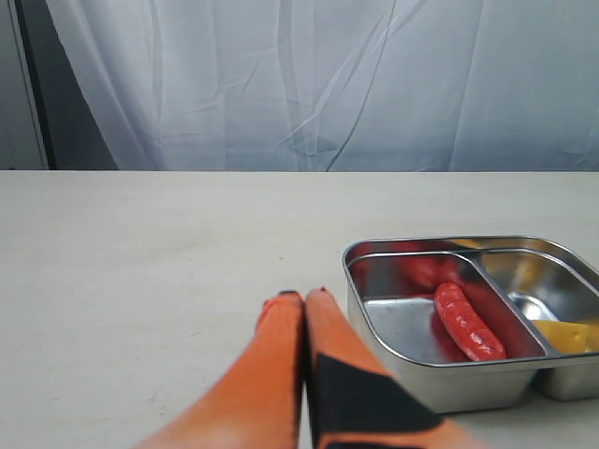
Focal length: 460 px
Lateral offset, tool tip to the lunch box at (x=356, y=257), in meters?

To line the gripper up with the lunch box at (x=356, y=257), it needs to move 0.049 m to the right.

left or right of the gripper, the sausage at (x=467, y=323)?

To line up with the sausage at (x=467, y=323), the gripper must shift right.

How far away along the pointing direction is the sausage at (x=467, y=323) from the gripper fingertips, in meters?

The gripper's remaining advance to be level with the sausage at (x=467, y=323) is 0.215 m.

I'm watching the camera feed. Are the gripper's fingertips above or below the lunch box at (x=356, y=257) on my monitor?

The gripper's fingertips appear below the lunch box at (x=356, y=257) in the photo.

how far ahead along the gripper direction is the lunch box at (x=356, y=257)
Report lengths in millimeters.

Measured along the approach axis, the fingertips are short of the lunch box at (x=356, y=257) by 263 mm.

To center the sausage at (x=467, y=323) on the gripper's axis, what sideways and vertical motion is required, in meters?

In the tool frame, pointing the fingers straight at the sausage at (x=467, y=323) calls for a shift of 0.134 m to the right and 0.150 m down.

